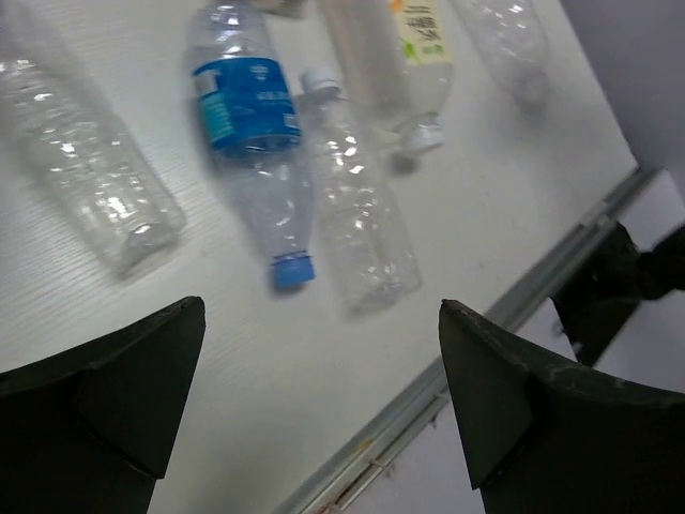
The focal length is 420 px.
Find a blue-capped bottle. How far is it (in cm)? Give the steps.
Pixel: (246, 101)
Opposite edges: (216, 154), (298, 131)
Apparent span = √((298 - 216)² + (154 - 131)²) = 85 px
Actual span ≈ 6.8 cm
Distance = focal length × actual span / apparent span = 420 × 6.8 / 85 = 33.6 cm
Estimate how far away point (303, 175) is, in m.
0.384
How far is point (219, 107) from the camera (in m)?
0.311
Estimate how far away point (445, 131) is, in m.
0.475
